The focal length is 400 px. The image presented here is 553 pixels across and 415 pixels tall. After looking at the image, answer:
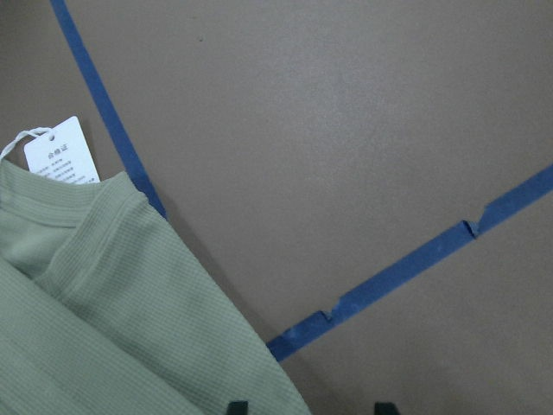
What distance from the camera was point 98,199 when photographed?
0.712ft

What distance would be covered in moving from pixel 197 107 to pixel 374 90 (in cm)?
10.3

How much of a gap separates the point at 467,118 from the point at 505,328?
0.100 m

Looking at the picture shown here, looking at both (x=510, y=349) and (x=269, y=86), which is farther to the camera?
(x=269, y=86)

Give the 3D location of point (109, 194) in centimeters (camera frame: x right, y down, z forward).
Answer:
(-9.2, -0.7, 21.8)

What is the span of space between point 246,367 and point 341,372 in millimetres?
42

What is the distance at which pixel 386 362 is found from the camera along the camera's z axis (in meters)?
0.169

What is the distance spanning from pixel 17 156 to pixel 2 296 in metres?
0.092

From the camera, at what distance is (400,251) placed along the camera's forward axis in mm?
182

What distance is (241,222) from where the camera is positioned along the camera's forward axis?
0.673 ft

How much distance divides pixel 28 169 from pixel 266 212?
0.526ft

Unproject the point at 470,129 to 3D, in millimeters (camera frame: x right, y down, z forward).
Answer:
(95, -38, 198)

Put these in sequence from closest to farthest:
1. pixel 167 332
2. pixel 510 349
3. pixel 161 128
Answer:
pixel 510 349
pixel 167 332
pixel 161 128

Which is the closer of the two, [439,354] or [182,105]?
[439,354]

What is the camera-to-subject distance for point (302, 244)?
194 millimetres

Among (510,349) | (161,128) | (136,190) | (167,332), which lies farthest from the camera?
(161,128)

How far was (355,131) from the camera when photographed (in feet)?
0.690

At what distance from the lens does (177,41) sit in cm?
26.0

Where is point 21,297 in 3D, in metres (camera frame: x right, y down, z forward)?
(-0.137, 0.049, 0.213)

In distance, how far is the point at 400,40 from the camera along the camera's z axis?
22.5 cm

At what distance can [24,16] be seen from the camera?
302 millimetres

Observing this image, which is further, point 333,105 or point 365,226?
point 333,105

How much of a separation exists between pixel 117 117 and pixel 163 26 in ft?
0.237
